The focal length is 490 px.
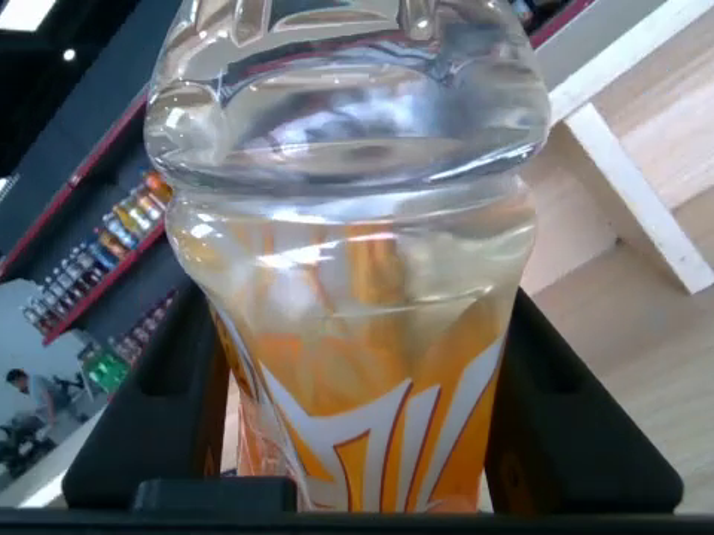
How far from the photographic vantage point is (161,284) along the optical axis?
76.60 inches

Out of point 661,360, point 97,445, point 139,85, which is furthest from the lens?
point 139,85

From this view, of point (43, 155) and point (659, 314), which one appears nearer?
point (659, 314)

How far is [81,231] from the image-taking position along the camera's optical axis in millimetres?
1826

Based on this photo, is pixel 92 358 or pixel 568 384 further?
pixel 92 358

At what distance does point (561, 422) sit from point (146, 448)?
61mm

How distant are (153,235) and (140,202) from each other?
0.458 feet

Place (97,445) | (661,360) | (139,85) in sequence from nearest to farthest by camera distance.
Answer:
(97,445) → (661,360) → (139,85)

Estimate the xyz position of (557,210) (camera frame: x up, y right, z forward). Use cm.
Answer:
(5.1, 17.4, 44.5)

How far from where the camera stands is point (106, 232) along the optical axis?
1813mm

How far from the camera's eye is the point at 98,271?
1824mm

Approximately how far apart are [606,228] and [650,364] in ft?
0.485

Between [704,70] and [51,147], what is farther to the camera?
[51,147]

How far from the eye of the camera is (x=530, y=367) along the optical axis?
0.287 feet

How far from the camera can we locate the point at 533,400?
79 mm

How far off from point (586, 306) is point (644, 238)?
0.085 m

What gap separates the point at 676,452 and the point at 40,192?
202.6cm

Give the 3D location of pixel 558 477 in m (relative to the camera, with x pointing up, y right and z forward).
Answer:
(-0.028, 0.027, 0.068)

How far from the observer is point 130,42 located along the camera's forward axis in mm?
1532

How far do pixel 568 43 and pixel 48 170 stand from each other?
186.2 centimetres

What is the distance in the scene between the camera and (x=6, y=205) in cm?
175.7

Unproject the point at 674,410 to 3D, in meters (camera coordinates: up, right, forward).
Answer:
(-0.085, 0.186, 0.304)

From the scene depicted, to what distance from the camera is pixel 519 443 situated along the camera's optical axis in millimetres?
79
